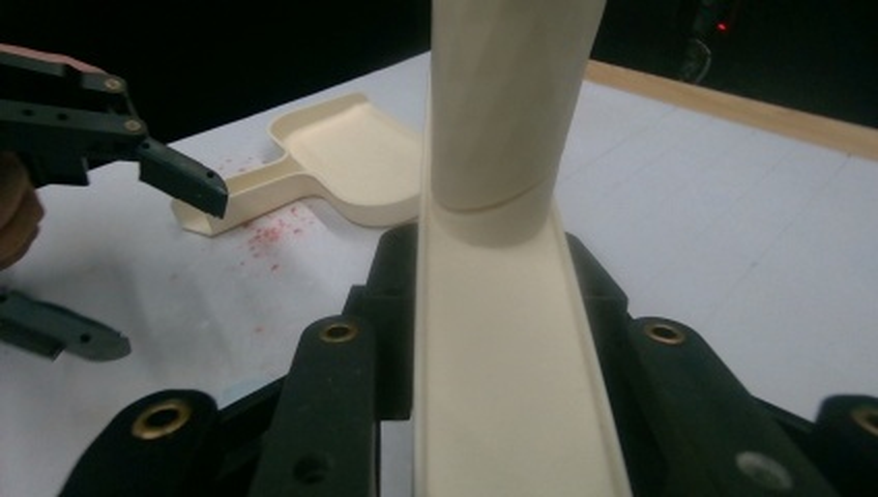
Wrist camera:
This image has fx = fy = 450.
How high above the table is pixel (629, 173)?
~0 mm
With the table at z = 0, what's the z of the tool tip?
~91 mm
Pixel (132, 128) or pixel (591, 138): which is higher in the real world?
pixel (132, 128)
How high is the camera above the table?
~170 mm
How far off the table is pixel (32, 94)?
~110 mm
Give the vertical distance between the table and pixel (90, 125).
~100 mm
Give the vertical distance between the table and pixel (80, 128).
~101 mm
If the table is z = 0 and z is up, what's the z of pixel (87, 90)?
~107 mm
